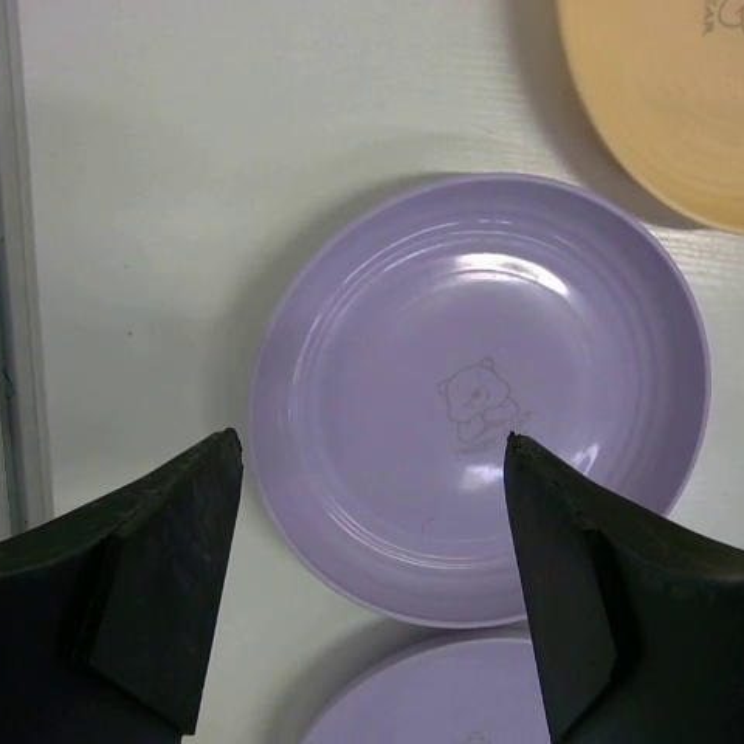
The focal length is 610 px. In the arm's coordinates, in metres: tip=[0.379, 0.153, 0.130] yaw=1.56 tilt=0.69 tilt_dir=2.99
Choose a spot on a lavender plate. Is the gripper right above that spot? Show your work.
Lavender plate: pixel (487, 306)
Where the gripper would land: (354, 367)
Error right in the picture ≈ 0.057 m
Error up in the picture ≈ 0.025 m
Picture right, in the arm's axes = (cos(yaw), sin(yaw)) = (cos(1.56), sin(1.56)) = (0.011, 1.000)
Picture up, in the arm's axes = (-sin(yaw), cos(yaw)) = (-1.000, 0.011)
Move = error right · picture right + error up · picture up = 0.057 · (0.011, 1.000) + 0.025 · (-1.000, 0.011) = (-0.024, 0.057) m
Target = tip + move = (0.379, 0.153) + (-0.024, 0.057) = (0.355, 0.210) m
Distance to move = √((-0.024)² + 0.057²) = 0.062 m
Lined up (within 0.02 m)? 0.062 ≥ 0.02, so no
